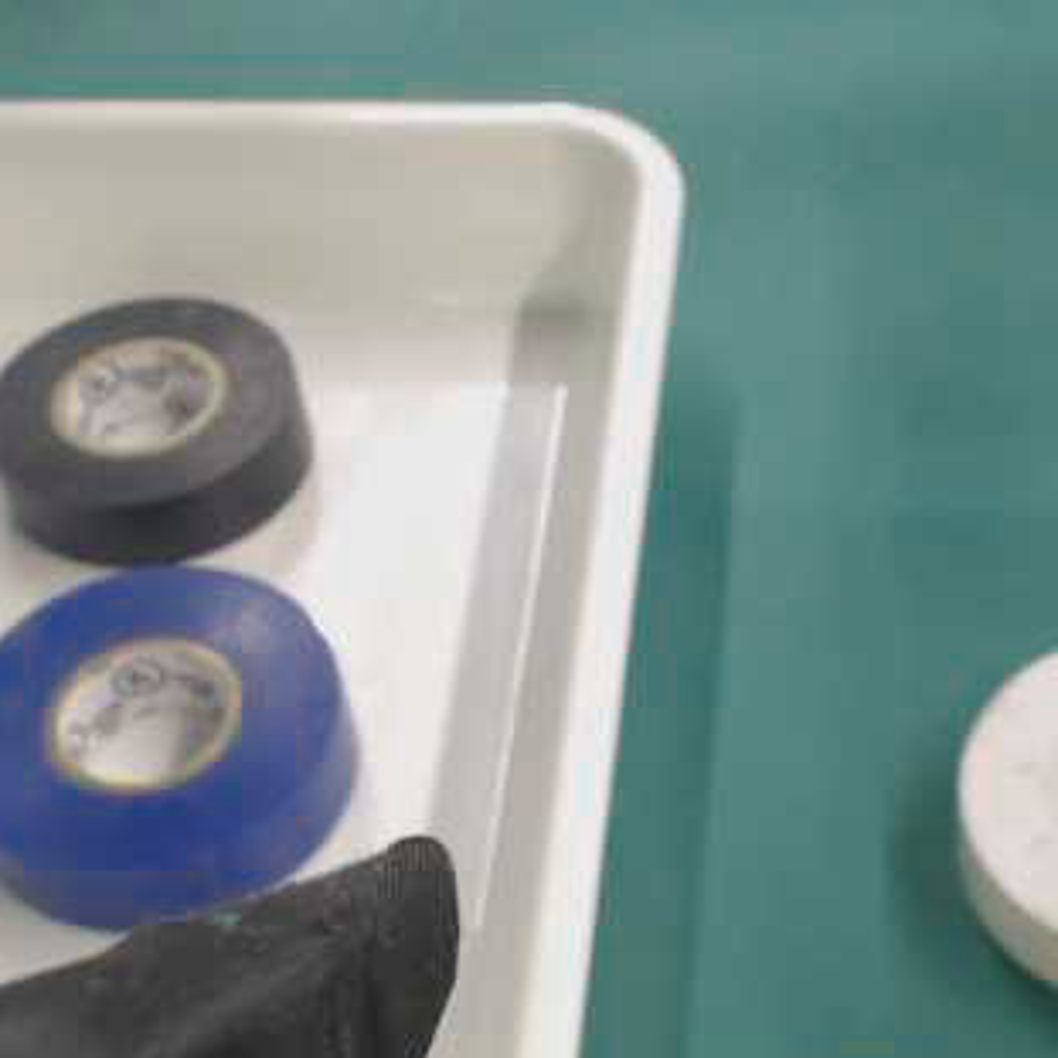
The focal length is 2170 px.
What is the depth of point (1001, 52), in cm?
57.1
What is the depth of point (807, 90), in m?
0.56
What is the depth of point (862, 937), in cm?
41.0
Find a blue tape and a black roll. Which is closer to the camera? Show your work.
Blue tape: pixel (147, 739), depth ≈ 43.0 cm
Black roll: pixel (147, 433), depth ≈ 47.5 cm
Compare the depths: 43.0 < 47.5
Closer: blue tape
